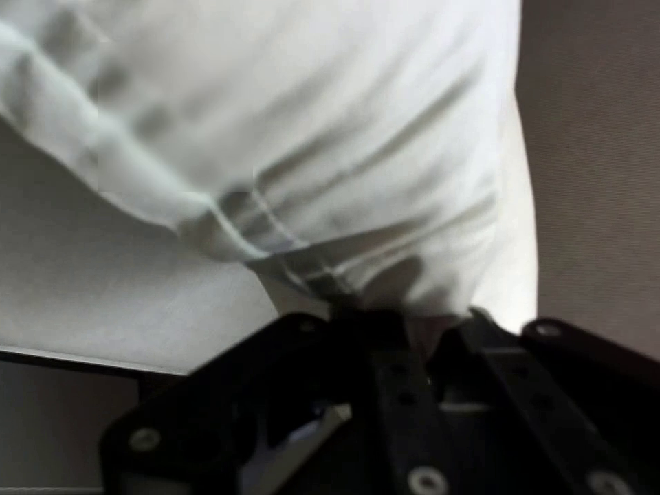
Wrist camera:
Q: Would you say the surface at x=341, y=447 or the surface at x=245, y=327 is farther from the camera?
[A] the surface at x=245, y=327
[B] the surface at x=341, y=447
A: A
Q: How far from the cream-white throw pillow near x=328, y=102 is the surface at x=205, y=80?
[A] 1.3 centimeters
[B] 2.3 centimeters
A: B
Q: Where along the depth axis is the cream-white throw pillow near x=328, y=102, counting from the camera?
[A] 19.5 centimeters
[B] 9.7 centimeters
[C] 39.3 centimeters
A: B
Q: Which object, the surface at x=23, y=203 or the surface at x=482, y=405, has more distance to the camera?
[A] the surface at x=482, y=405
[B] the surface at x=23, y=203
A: B
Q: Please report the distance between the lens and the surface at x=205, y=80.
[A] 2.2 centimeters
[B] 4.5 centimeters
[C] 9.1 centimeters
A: C
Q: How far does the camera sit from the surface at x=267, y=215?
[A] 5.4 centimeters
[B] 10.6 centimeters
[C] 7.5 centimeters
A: B
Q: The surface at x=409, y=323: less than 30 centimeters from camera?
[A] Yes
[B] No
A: A
